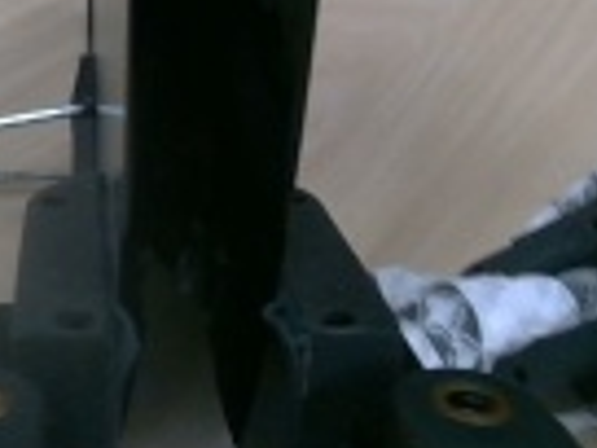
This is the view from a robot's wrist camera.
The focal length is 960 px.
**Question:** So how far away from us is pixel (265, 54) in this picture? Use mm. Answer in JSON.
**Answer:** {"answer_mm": 74}

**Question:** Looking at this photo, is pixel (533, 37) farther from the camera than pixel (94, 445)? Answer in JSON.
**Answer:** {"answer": true}

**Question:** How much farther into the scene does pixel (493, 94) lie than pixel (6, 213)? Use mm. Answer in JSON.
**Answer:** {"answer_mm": 90}

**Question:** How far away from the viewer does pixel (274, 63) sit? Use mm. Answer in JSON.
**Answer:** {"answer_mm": 74}

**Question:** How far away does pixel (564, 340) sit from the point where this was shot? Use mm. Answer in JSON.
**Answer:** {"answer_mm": 209}

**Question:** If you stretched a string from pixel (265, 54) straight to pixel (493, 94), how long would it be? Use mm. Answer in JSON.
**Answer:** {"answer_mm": 246}

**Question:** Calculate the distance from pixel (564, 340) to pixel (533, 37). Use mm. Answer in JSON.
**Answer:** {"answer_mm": 154}

